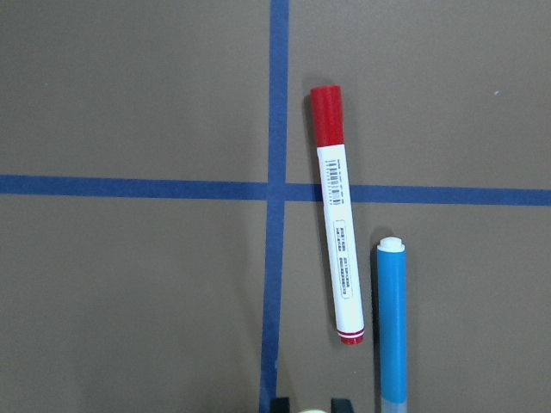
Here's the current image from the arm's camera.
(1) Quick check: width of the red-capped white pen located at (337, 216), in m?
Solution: 0.015
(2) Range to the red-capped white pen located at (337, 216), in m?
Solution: 0.212
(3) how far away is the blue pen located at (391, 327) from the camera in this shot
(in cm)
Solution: 22.7
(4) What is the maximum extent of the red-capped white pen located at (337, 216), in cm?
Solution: 14.2
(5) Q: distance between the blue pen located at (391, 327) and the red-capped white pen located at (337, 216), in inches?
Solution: 2.9
